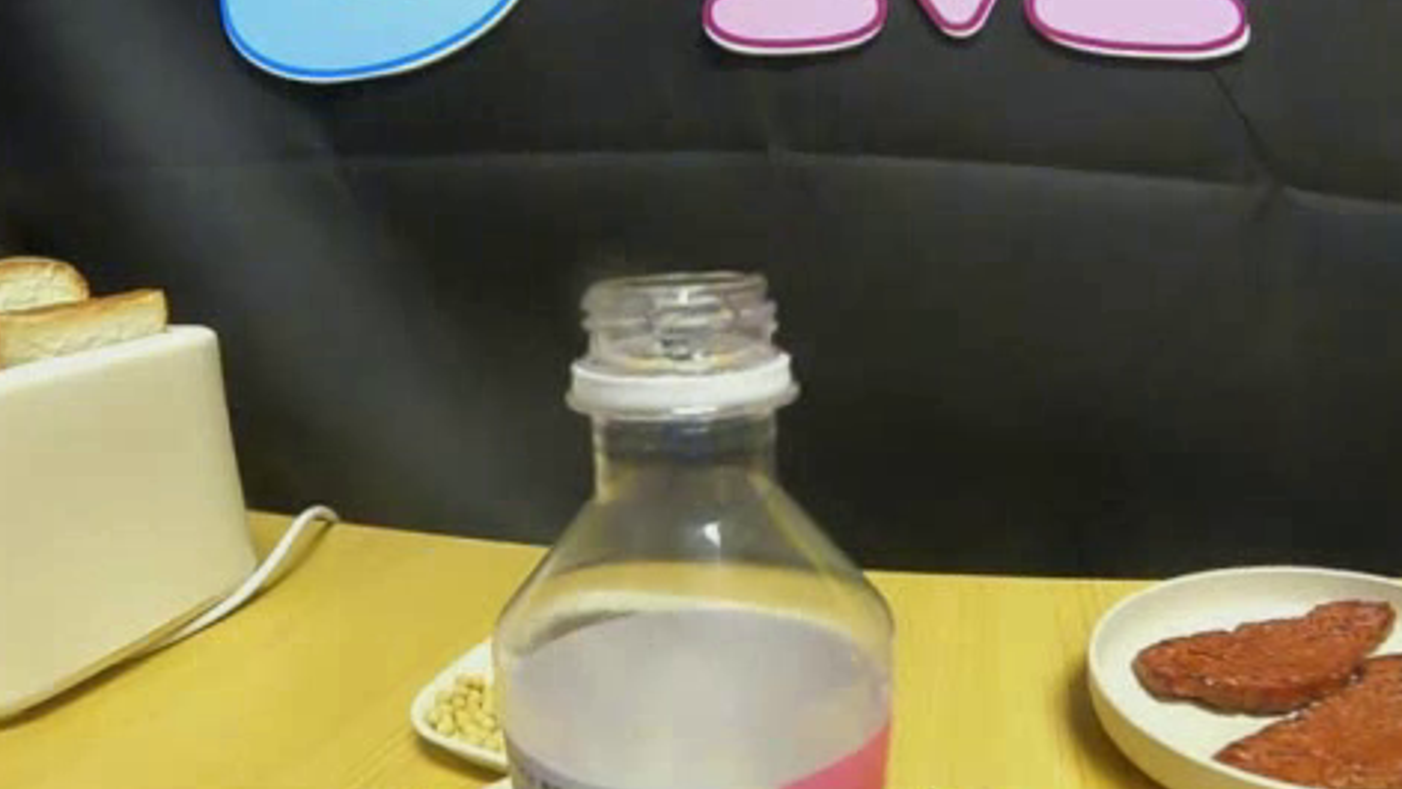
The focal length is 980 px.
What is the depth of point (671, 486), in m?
0.121
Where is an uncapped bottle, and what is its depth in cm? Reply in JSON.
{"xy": [701, 736], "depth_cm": 11.0}
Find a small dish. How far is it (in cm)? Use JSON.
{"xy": [462, 707], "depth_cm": 32.1}
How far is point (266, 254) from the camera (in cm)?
67.6
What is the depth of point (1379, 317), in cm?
49.6
